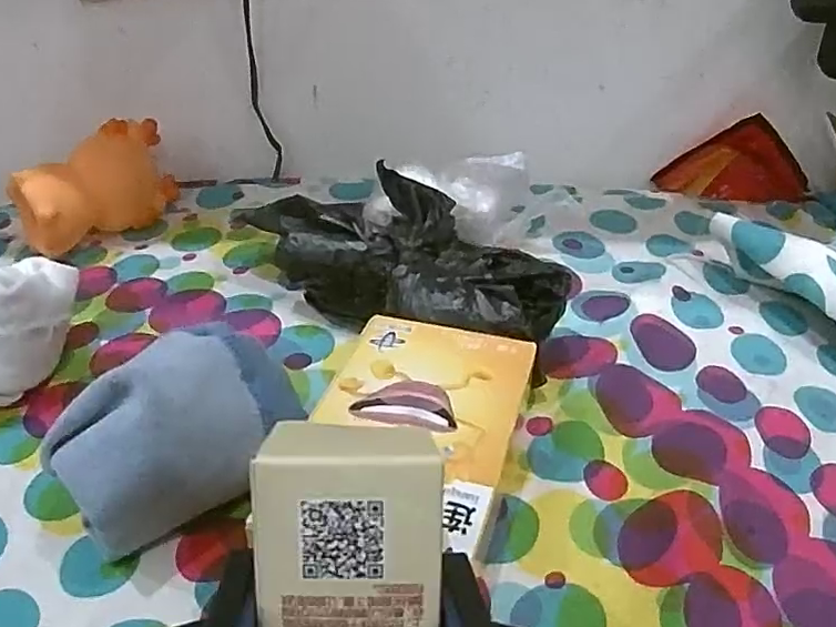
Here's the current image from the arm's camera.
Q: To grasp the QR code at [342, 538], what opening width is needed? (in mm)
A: 13mm
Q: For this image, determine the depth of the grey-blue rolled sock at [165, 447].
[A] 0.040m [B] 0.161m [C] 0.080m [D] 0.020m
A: [B]
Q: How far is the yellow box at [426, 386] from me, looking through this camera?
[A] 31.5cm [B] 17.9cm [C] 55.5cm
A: [B]
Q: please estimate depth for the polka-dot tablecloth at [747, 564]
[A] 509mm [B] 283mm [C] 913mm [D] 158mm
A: [D]
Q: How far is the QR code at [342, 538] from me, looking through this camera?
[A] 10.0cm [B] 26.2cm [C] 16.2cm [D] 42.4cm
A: [A]
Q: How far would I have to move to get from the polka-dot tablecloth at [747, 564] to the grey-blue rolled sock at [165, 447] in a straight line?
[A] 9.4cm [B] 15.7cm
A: [B]
